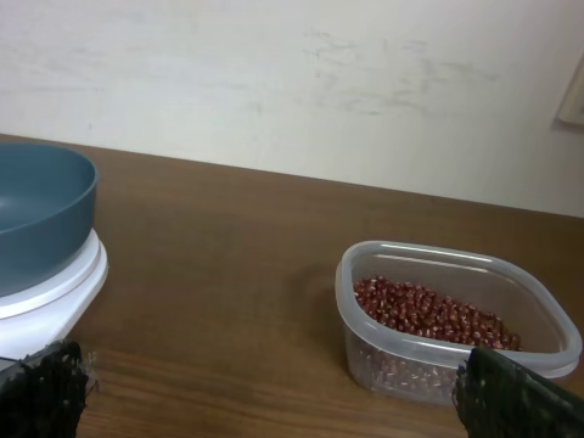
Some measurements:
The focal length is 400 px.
[INFO] range to point column 24, row 31: 55 centimeters
[INFO] range to point column 447, row 145: 59 centimeters
[INFO] range to point column 144, row 128: 61 centimeters
